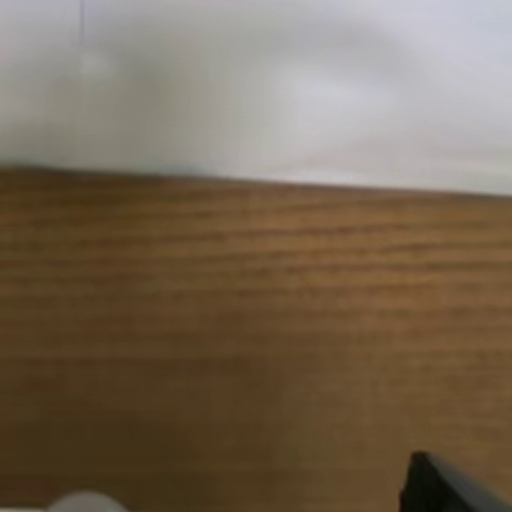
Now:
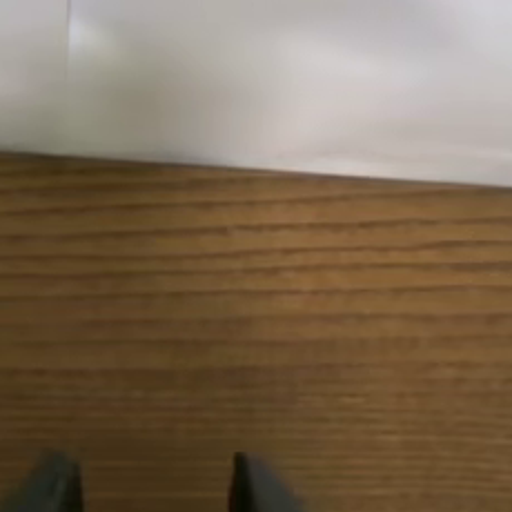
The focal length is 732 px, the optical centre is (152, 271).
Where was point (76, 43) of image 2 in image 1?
[88, 76]
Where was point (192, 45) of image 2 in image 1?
[189, 77]
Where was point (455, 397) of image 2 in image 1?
[423, 382]
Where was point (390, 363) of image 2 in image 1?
[366, 353]
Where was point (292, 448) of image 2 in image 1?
[279, 427]
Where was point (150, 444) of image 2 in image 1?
[155, 424]
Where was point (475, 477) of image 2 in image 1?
[439, 452]
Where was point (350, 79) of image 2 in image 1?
[328, 103]
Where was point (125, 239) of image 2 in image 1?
[132, 245]
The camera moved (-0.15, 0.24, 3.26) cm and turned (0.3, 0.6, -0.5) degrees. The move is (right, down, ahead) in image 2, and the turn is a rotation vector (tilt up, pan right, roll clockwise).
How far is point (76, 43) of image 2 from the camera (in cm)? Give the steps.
In image 1: (88, 76)
Lens distortion: small
Corrected for the turn = (88, 76) rotated by (-0.3, -0.6, 0.5) degrees = (82, 79)
Parallax in y = 79 - 43 = 36 px
Pixels from centre = 79 - 271 = -192 px
Depth = (focal length · move down - pixels from centre · move ahead) / parallax = (732 · 0.24 - (-192) · 3.26) / 36 = (175.68 - (-625.92)) / 36 = 801.6 / 36 = 22.3 cm
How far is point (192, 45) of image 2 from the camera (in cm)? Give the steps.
In image 1: (189, 77)
Lens distortion: small
Corrected for the turn = (189, 77) rotated by (-0.3, -0.6, 0.5) degrees = (183, 81)
Parallax in y = 81 - 45 = 36 px
Pixels from centre = 81 - 271 = -190 px
Depth = (focal length · move down - pixels from centre · move ahead) / parallax = (732 · 0.24 - (-190) · 3.26) / 36 = (175.68 - (-619.4)) / 36 = 795.08 / 36 = 22.1 cm
